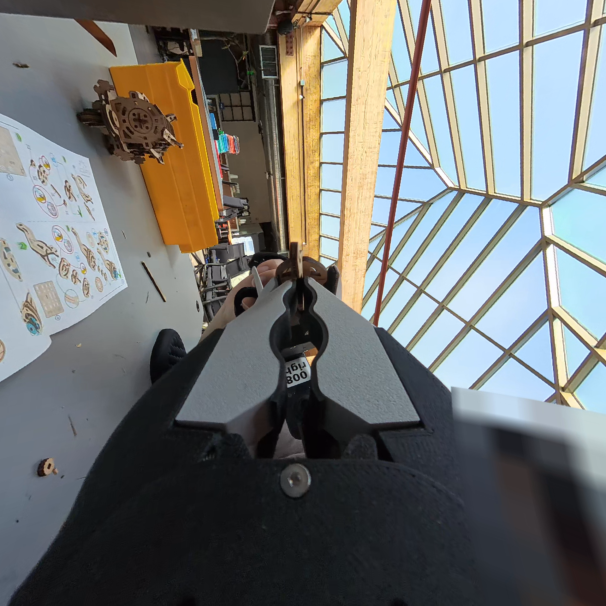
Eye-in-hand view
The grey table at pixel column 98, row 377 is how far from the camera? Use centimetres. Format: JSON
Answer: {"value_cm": 23.0}
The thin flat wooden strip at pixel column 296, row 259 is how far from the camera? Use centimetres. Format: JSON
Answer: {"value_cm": 13.7}
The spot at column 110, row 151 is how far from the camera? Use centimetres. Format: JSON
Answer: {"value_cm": 32.3}
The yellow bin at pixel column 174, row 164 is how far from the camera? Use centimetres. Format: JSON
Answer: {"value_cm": 43.6}
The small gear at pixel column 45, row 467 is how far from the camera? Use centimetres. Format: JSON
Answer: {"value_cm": 15.7}
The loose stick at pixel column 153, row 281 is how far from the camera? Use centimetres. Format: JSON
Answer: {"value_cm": 40.2}
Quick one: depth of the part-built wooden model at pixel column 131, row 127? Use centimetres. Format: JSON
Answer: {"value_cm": 29.0}
